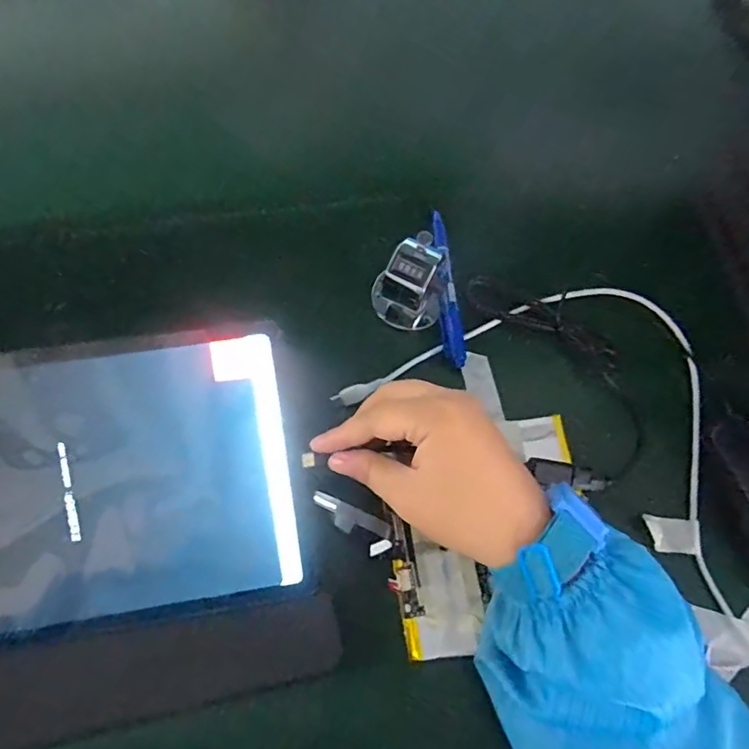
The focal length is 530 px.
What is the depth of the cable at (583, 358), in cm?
35.7
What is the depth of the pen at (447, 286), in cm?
38.6
